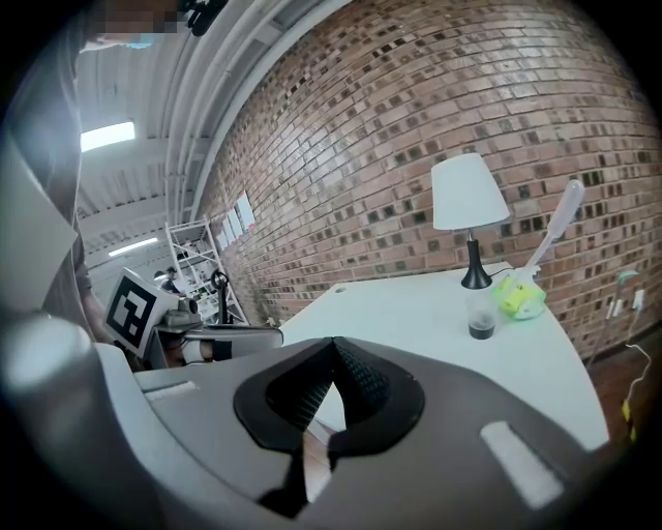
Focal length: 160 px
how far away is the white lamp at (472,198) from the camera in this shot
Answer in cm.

Around 26.6 centimetres.

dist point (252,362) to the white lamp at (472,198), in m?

Around 0.447 metres.

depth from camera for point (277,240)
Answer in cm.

Around 108.5 centimetres.

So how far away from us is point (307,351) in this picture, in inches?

Around 3.3 inches.

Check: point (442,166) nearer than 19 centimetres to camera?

No.

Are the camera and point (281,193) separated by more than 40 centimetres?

Yes.

